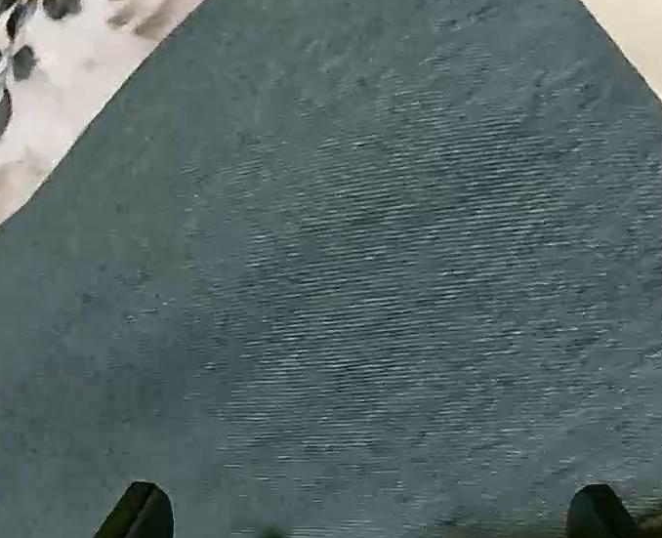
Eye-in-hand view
Is the spot at (159, 307) or is the jeans at (400, 213) the farther one from the camera?
A. the jeans at (400, 213)
B. the spot at (159, 307)
B
What's the camera depth reading for the spot at (172, 270)?
A. 9.2 cm
B. 4.6 cm
C. 18.2 cm
C
Tell me the distance between the jeans at (400, 213) and the spot at (305, 444).
A. 3.2 cm
B. 6.7 cm
B
Length of the straight line joining the spot at (357, 202) and the spot at (289, 181)?
A. 2.2 cm
B. 4.4 cm
A
Quick check: how far is the spot at (268, 36) from the spot at (159, 307)?
A. 2.4 cm
B. 4.6 cm
C. 9.1 cm
D. 17.8 cm
C
Compute the depth of the spot at (289, 181) in camera coordinates.
A. 8.6 cm
B. 16.7 cm
B
How far are the spot at (172, 270) and the spot at (247, 438) from each other?
A. 5.6 cm
B. 3.3 cm
A
